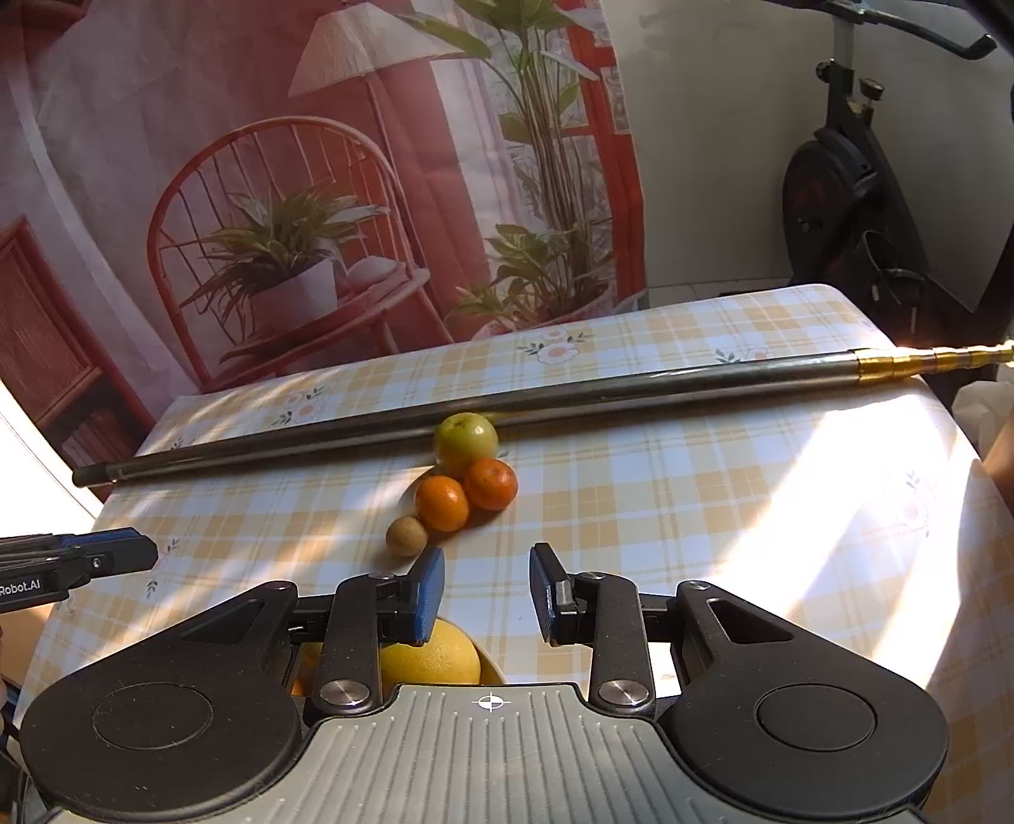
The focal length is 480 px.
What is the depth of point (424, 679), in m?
0.198
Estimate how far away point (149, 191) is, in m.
0.469
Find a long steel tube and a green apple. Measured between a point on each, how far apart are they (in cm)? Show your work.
Long steel tube: pixel (564, 402), depth: about 35.1 cm
Green apple: pixel (466, 438), depth: about 33.0 cm
Offset across the image: about 7.8 cm
Depth offset = 35.1 - 33.0 = 2.1 cm
Total distance = sqrt(offset across the image^2 + depth offset^2) = sqrt(7.8^2 + 2.1^2) = 8.1 cm
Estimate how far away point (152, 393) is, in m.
0.629
